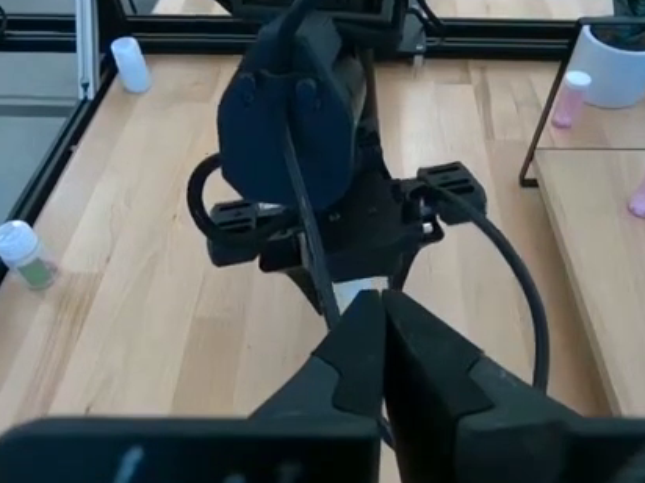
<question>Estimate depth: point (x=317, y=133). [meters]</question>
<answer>around 0.213 meters</answer>
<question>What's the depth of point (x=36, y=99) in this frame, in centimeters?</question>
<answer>around 203.7 centimeters</answer>
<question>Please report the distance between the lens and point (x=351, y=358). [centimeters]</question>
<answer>around 7.4 centimeters</answer>
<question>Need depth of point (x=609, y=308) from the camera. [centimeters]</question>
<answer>around 38.7 centimeters</answer>
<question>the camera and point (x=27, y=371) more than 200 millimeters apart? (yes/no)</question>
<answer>yes</answer>
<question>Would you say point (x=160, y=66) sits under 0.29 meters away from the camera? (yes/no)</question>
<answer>no</answer>
